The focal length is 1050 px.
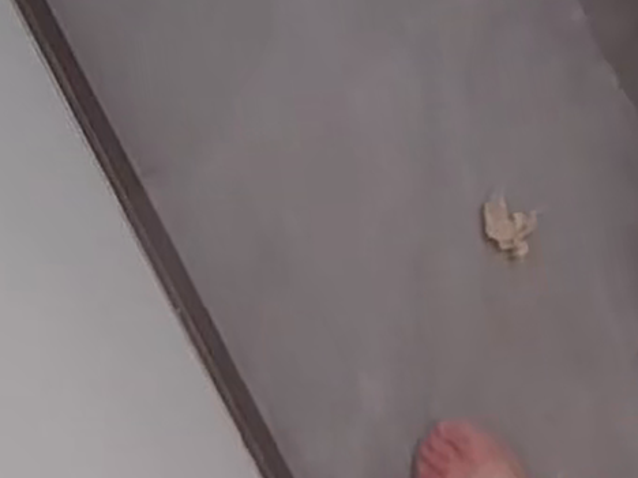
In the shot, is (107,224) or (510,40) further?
(510,40)

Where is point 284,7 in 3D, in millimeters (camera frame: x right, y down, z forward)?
(-38, -252, 1138)

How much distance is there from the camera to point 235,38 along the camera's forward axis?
1146 millimetres

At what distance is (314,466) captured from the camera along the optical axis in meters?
1.155

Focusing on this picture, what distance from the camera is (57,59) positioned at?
3.657ft

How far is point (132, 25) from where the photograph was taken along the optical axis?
1144mm

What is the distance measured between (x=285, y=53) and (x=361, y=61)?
0.084 meters

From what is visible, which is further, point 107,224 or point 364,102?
point 364,102

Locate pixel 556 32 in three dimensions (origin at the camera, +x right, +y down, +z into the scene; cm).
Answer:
(25.9, -22.5, 112.4)

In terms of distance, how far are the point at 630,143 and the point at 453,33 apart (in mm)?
227

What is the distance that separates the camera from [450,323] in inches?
45.05

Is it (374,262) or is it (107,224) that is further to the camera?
(374,262)

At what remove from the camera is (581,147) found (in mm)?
1128

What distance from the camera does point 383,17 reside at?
1134 millimetres

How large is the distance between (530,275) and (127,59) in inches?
19.59

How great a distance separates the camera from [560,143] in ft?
3.701

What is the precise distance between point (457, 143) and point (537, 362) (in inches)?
10.07

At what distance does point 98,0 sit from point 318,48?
242 mm

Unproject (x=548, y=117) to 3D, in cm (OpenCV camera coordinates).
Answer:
(24.9, -13.1, 112.6)

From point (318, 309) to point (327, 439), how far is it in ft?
0.455

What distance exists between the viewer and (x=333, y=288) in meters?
1.153
